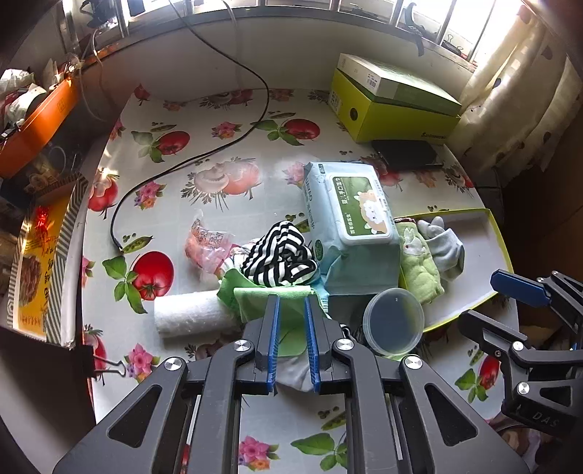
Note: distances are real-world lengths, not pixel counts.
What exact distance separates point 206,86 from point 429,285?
1.815ft

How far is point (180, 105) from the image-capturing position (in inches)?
15.45

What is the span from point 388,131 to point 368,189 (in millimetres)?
213

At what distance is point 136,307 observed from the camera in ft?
0.77

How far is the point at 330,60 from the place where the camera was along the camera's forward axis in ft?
1.19

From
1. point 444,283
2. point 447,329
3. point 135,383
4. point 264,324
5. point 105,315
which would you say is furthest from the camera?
point 444,283

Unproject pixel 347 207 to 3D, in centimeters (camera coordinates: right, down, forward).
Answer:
(6.3, -4.0, 23.7)

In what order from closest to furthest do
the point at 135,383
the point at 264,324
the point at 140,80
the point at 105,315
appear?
the point at 264,324, the point at 135,383, the point at 105,315, the point at 140,80

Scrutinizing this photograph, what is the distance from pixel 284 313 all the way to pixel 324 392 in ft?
0.44

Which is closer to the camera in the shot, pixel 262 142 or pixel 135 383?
pixel 135 383

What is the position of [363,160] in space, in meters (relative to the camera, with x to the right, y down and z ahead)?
(0.130, -0.148, 0.362)

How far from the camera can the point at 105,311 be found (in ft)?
0.74

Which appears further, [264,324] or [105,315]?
[105,315]

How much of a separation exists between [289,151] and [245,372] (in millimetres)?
351

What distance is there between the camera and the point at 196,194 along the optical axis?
0.31 metres

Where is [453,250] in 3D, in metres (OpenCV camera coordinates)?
(0.223, 0.008, 0.246)

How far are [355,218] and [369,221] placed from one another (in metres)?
0.02

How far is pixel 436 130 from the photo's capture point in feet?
1.23

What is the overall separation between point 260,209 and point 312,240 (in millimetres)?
85

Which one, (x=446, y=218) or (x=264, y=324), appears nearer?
(x=264, y=324)

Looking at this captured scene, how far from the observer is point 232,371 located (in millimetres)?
65

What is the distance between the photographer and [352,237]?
222mm

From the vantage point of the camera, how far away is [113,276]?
0.25 m
